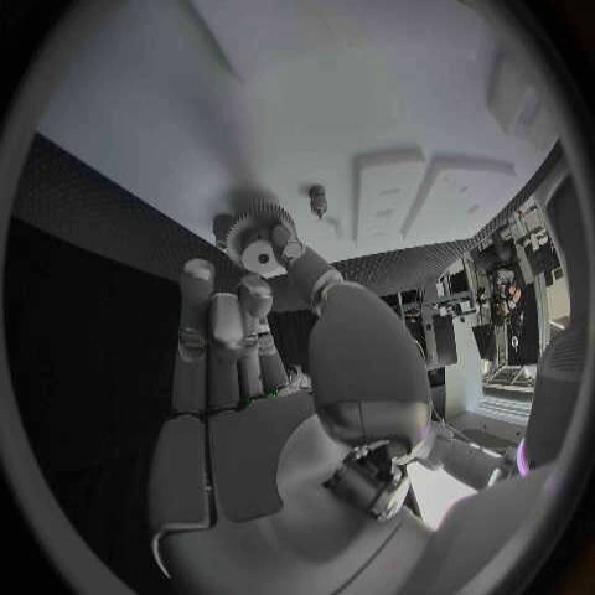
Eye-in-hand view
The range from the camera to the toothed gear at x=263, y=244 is 127 millimetres.
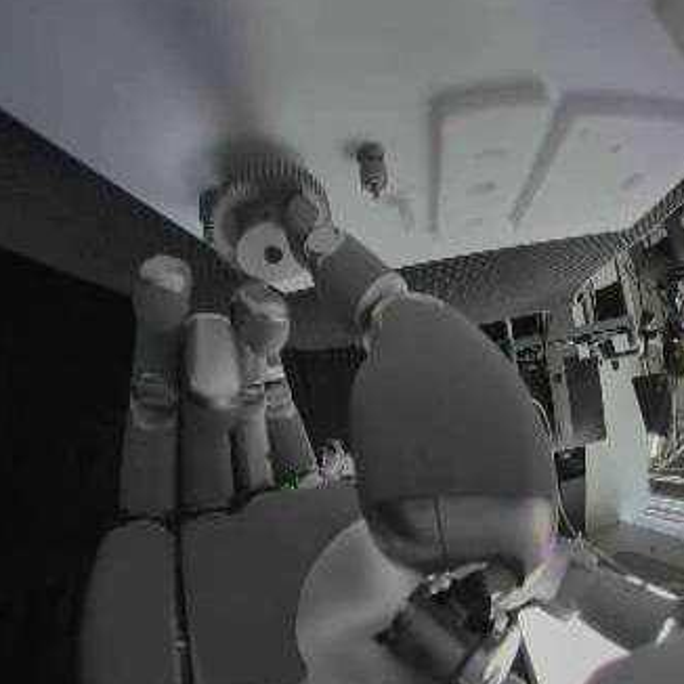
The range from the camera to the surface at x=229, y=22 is 61 millimetres.
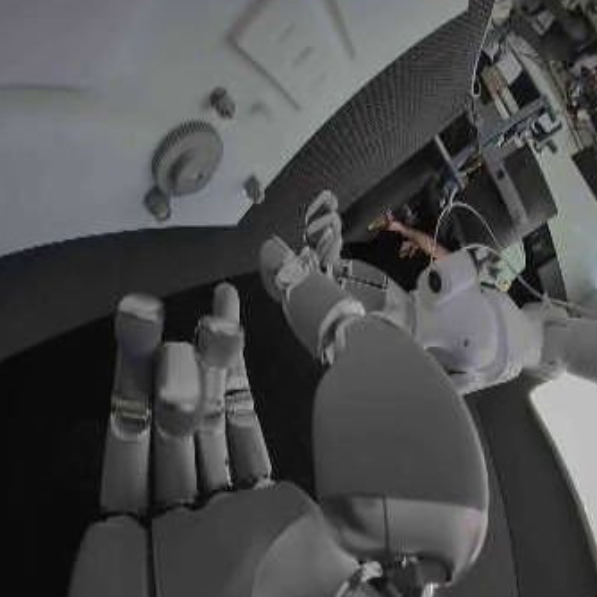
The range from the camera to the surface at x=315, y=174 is 389 millimetres.
